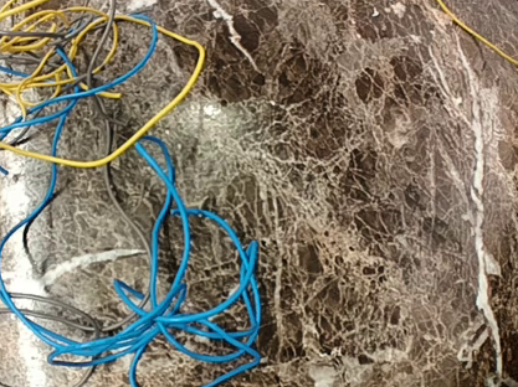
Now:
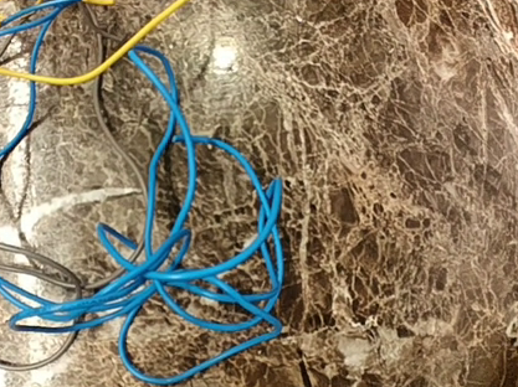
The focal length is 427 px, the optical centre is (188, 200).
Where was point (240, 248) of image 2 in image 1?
[226, 296]
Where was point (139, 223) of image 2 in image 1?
[144, 278]
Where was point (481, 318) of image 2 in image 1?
[433, 346]
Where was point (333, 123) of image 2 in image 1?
[301, 191]
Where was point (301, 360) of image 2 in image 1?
[278, 385]
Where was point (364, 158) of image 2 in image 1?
[327, 219]
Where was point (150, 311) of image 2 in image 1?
[155, 348]
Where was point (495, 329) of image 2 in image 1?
[446, 354]
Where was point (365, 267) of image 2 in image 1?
[329, 308]
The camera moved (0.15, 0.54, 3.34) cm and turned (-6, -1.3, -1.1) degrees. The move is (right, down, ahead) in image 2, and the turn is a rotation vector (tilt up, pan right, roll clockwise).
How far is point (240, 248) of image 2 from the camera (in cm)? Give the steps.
In image 1: (226, 296)
Lens distortion: small
With the camera's turn undone = (226, 296) rotated by (6, 1.3, 1.1) degrees = (234, 251)
Shift in x = 234 − 240 = -6 px, too small to triangulate
Depth by eye ≈ 13.3 cm
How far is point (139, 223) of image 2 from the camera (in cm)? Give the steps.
In image 1: (144, 278)
Lens distortion: small
With the camera's turn undone = (144, 278) rotated by (6, 1.3, 1.1) degrees = (153, 232)
Shift in x = 153 − 139 = 14 px
Pixels from centre = 153 − 188 = -35 px
Depth = (focal length × move right − pixels from centre × move ahead) / shift = (427 × 0.15 − (-35) × 3.34) / 14 = (64.05 − (-116.9)) / 14 = 180.95 / 14 = 12.9 cm
